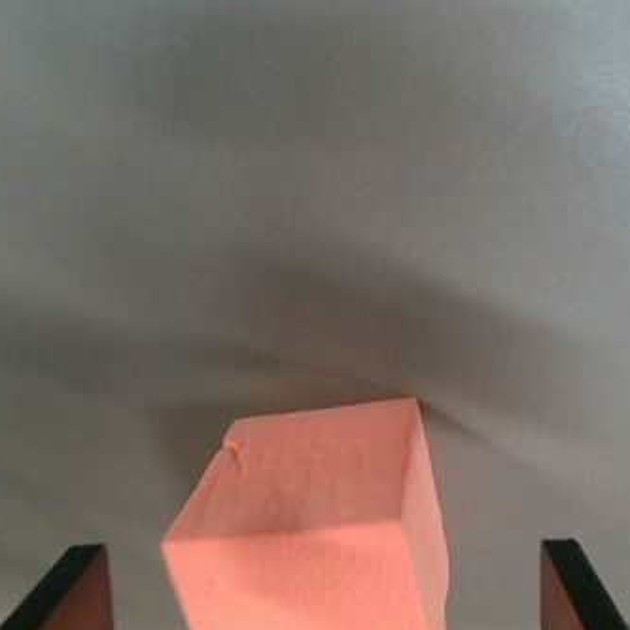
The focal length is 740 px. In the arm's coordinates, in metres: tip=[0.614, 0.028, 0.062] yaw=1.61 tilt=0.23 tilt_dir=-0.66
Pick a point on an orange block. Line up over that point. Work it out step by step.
Orange block: at (305, 547)
Spot straight below the gripper: (332, 539)
Error right in the image: about -0.006 m
Error up in the image: about -0.002 m
Image right, in the arm's axes = (cos(yaw), sin(yaw)) = (cos(1.61), sin(1.61)) = (-0.039, 0.999)
Image up, in the arm's axes = (-sin(yaw), cos(yaw)) = (-0.999, -0.039)
Move = error right * image right + error up * image up = -0.006 * (-0.039, 0.999) + (-0.002) * (-0.999, -0.039) = (0.002, -0.006) m
Goal = tip + move = (0.614, 0.028) + (0.002, -0.006) = (0.616, 0.022) m
Length of the move = sqrt(0.002^2 + (-0.006)^2) = 0.006 m
Lined up to begin with (within 0.02 m)? 0.006 < 0.02, so yes
